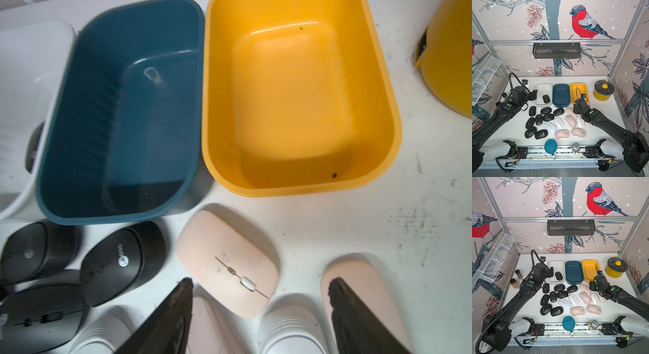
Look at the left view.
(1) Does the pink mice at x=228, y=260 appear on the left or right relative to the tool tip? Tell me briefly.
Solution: Aligning the TCP with the pink mice at x=228, y=260 requires a shift to the left.
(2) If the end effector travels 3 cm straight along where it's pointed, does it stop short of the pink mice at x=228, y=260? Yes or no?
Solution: Yes.
